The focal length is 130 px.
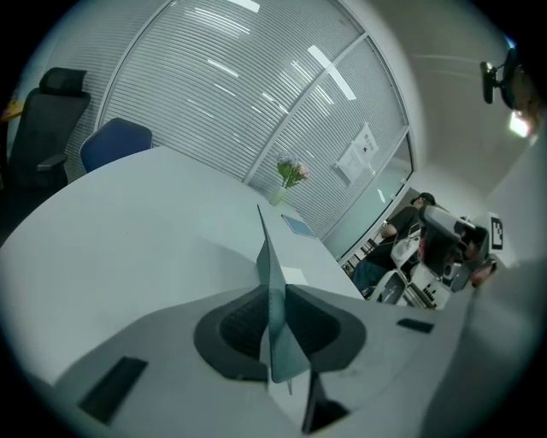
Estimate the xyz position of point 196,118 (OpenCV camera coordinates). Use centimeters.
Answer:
(-42.5, -54.6, 51.4)

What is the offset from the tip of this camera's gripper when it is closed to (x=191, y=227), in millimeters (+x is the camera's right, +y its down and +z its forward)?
(-199, -36, 149)

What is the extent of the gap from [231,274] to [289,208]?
2.527 ft

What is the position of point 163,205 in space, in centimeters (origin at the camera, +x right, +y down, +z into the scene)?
(-26.8, -3.5, 24.9)

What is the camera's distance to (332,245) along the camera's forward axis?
5.756 ft

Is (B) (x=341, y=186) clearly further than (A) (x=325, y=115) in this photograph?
Yes

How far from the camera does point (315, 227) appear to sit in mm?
1276

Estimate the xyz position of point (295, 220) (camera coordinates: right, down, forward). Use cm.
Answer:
(11.9, 0.1, 76.9)

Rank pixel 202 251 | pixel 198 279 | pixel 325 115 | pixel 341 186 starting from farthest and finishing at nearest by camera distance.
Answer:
1. pixel 341 186
2. pixel 325 115
3. pixel 202 251
4. pixel 198 279

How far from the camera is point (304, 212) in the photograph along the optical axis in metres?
1.117

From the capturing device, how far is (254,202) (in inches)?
24.95

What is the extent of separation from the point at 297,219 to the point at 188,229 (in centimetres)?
66.0

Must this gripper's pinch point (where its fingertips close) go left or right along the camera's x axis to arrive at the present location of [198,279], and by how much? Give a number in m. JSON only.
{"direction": "left", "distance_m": 0.136}

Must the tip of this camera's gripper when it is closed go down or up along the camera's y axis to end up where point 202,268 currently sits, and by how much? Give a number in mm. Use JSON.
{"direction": "down", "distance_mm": 33}

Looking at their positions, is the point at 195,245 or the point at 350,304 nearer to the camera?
the point at 350,304

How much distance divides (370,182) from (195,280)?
5.177 feet

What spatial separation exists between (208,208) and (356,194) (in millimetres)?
1363

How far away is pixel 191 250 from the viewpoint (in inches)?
8.55

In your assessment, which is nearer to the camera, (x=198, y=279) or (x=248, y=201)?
(x=198, y=279)

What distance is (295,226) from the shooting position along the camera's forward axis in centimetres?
68.1

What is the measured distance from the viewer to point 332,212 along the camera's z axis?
1.230 m

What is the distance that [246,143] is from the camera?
26.96 inches

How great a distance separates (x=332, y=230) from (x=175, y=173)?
145.2 centimetres

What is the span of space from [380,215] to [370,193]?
0.646 meters

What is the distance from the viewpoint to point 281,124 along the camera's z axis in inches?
26.10

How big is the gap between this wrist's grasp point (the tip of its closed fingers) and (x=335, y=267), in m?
0.556

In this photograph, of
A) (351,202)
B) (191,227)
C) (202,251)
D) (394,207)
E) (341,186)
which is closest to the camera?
(202,251)
